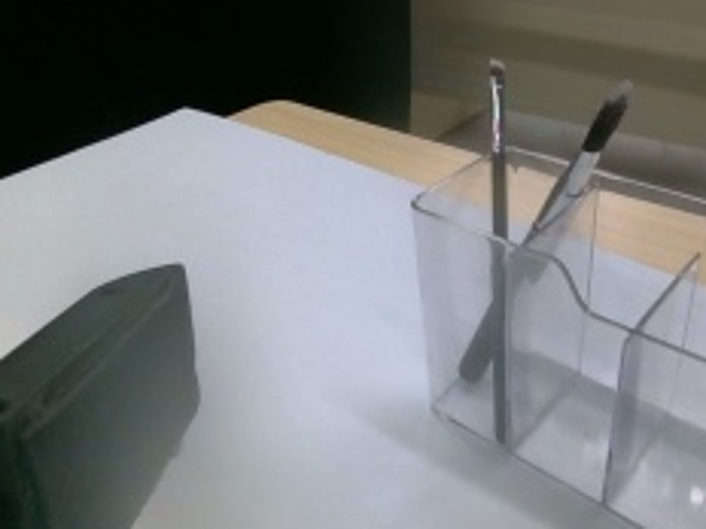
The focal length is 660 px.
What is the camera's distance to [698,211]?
207mm

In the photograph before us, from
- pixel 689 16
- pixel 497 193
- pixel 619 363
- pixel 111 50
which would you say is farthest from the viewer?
pixel 689 16

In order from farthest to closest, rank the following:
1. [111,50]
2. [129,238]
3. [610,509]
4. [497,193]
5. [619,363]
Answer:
[111,50] > [129,238] > [497,193] > [610,509] > [619,363]

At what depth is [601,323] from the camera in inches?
7.44

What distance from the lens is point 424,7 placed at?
1.659 meters

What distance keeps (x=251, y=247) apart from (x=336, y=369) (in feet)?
0.416

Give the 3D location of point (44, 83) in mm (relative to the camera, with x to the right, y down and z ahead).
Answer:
(-391, -233, 893)

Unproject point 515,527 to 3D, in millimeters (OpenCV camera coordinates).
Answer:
(58, 93, 231)

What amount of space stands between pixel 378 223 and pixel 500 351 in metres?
0.198

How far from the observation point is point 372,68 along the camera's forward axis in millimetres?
1331

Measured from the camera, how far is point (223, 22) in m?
1.069

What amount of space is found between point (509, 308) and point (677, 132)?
134.2 centimetres

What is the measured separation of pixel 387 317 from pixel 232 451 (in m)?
0.100

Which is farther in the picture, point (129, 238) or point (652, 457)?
point (129, 238)

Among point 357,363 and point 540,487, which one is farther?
point 357,363

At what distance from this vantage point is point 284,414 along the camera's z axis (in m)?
0.293

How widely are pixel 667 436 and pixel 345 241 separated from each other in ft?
0.799

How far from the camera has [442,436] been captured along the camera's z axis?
0.270 meters

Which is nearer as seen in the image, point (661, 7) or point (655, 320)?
point (655, 320)

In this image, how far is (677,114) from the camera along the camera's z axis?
1.330 m

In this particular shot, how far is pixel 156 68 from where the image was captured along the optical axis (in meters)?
1.001

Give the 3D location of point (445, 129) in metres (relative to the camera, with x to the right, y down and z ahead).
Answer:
(0.306, -0.440, 2.119)

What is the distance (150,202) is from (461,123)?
181.3 cm
